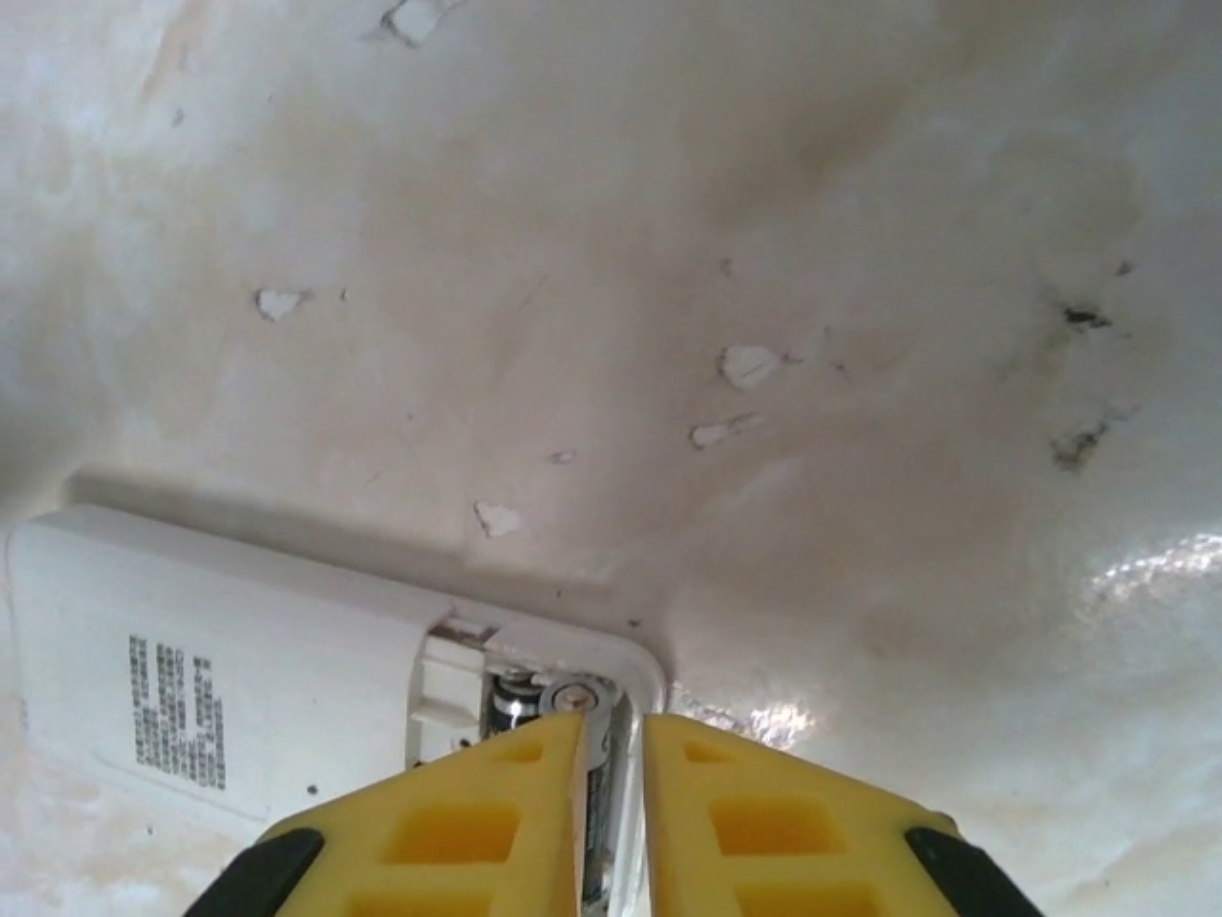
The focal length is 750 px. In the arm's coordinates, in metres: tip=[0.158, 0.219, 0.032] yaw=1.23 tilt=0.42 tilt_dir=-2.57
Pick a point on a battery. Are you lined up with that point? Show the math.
Battery: at (516, 692)
Where the gripper would land: (669, 661)
Offset right in the picture ~ -0.020 m
Offset up in the picture ~ -0.003 m
Picture right, in the arm's axes = (cos(yaw), sin(yaw)) = (cos(1.23), sin(1.23)) = (0.334, 0.942)
Picture up, in the arm's axes = (-sin(yaw), cos(yaw)) = (-0.942, 0.334)
Move = offset right * picture right + offset up * picture up = -0.020 * (0.334, 0.942) + (-0.003) * (-0.942, 0.334) = (-0.004, -0.020) m
Goal = tip + move = (0.158, 0.219) + (-0.004, -0.020) = (0.154, 0.199) m
Distance to move = sqrt((-0.004)**2 + (-0.020)**2) = 0.02040 m
Lined up (within 0.02 m)? 0.02040 >= 0.02, so no
